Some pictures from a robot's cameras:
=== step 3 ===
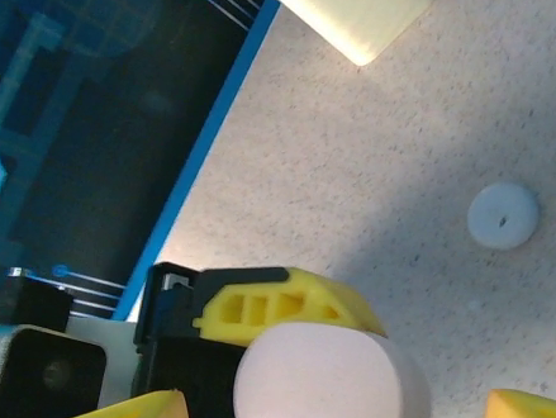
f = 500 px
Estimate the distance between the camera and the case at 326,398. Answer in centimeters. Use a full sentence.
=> The distance between the lens and the case at 326,398 is 12.8 centimeters.
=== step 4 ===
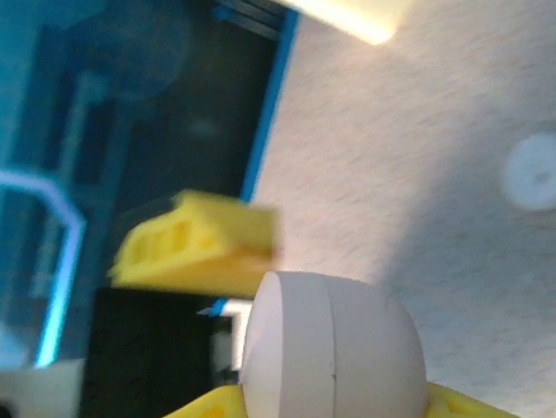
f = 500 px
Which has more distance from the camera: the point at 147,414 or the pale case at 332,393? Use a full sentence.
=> In this photo, of the pale case at 332,393 and the point at 147,414, the more distant one is the point at 147,414.
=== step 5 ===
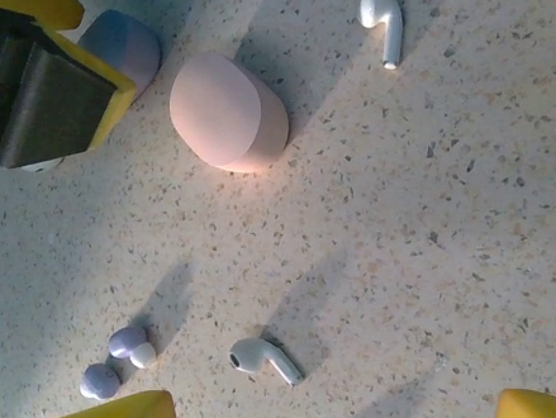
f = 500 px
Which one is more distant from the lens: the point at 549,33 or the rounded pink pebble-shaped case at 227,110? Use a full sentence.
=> Between the point at 549,33 and the rounded pink pebble-shaped case at 227,110, the more distant from the lens is the rounded pink pebble-shaped case at 227,110.
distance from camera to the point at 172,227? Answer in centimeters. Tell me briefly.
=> The depth at the point at 172,227 is 26.1 centimeters.
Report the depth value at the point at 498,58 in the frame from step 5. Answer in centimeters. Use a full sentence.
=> The camera's distance to the point at 498,58 in the frame from step 5 comes out to 16.7 centimeters.
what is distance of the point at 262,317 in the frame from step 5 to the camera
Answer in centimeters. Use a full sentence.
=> The point at 262,317 in the frame from step 5 lies at roughly 21.9 centimeters from the camera.
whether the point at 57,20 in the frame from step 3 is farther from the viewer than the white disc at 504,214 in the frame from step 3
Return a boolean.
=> True
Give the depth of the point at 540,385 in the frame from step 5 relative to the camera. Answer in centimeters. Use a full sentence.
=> The point at 540,385 in the frame from step 5 is at a depth of 14.8 centimeters.
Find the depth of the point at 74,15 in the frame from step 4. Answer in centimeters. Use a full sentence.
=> The depth of the point at 74,15 in the frame from step 4 is 64.4 centimeters.
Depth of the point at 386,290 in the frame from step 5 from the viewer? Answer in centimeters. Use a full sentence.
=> The z-distance from the camera to the point at 386,290 in the frame from step 5 is 18.4 centimeters.
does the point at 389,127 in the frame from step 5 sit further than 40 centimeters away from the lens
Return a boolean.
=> False
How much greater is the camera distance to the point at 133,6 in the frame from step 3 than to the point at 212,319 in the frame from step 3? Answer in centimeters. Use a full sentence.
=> Behind the point at 212,319 in the frame from step 3, at a greater camera distance, sits the point at 133,6 in the frame from step 3, by 49.4 centimeters.
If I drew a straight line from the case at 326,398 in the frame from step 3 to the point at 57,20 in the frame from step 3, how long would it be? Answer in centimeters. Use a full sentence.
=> The straight-line distance between the case at 326,398 in the frame from step 3 and the point at 57,20 in the frame from step 3 is 63.3 centimeters.
